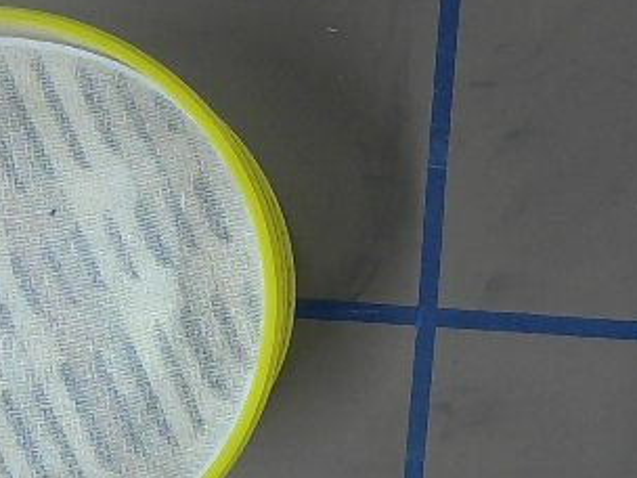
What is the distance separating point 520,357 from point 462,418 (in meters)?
0.044

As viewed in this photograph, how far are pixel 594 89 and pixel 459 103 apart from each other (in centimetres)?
6.9

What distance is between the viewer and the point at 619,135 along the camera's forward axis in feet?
1.606

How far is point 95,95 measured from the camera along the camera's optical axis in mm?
400

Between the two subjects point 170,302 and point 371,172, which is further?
point 371,172

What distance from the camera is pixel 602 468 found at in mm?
492

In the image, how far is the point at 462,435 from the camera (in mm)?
493

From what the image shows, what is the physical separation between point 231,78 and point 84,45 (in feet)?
0.412

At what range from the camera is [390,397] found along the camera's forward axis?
49.3 centimetres

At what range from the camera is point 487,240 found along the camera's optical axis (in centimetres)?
49.1

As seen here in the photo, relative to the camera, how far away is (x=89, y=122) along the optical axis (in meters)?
0.404

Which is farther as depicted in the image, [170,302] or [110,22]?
[110,22]

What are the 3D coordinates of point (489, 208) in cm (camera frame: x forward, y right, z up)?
(49.1, 8.7, 1.5)

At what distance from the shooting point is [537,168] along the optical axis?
1.608 ft

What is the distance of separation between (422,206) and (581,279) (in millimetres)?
90

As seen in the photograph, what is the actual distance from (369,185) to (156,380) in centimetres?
15.1

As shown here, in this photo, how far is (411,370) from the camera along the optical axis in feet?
1.616

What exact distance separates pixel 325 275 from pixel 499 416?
11.6cm

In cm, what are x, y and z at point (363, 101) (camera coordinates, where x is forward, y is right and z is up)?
(49.1, 2.3, 6.9)

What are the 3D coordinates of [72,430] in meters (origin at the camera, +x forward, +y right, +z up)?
(0.413, -0.104, -0.081)
